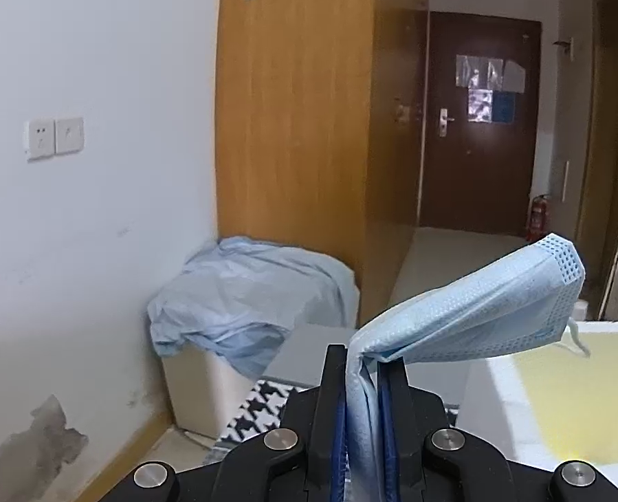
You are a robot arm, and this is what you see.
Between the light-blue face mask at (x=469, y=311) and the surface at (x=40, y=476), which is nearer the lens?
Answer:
light-blue face mask at (x=469, y=311)
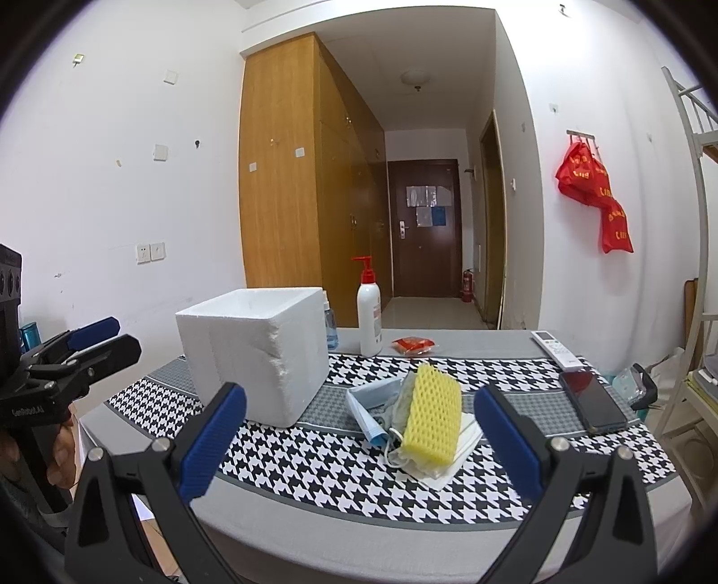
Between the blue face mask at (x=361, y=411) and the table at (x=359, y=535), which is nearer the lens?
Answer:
table
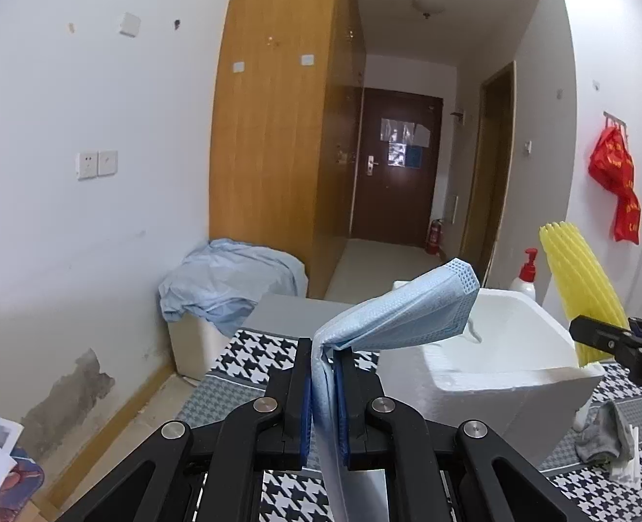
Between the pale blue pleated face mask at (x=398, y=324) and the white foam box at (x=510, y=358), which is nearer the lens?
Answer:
pale blue pleated face mask
